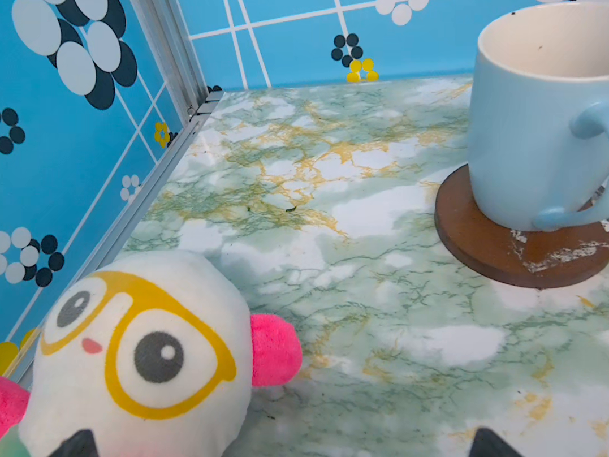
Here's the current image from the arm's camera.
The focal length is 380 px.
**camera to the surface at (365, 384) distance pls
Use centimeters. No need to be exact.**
23cm

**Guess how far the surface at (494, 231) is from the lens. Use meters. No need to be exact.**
0.27m

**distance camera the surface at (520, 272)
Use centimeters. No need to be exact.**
25cm

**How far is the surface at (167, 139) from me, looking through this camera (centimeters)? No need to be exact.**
50cm

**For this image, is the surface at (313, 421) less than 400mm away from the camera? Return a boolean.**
True

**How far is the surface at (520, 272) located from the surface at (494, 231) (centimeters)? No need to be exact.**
3cm

